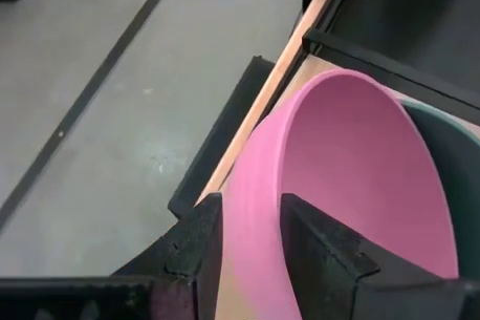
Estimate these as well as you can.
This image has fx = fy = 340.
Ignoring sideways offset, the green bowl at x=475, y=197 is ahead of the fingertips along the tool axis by 3.3 inches.
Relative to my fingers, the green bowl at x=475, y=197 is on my right.
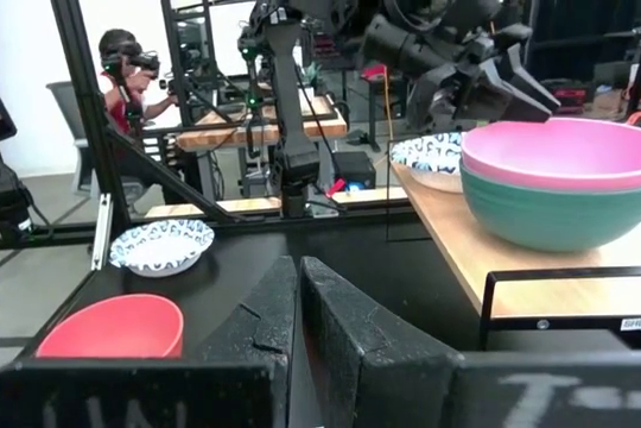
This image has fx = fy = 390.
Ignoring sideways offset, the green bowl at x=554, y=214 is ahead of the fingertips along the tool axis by 6.5 inches.
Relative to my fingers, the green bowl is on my right.
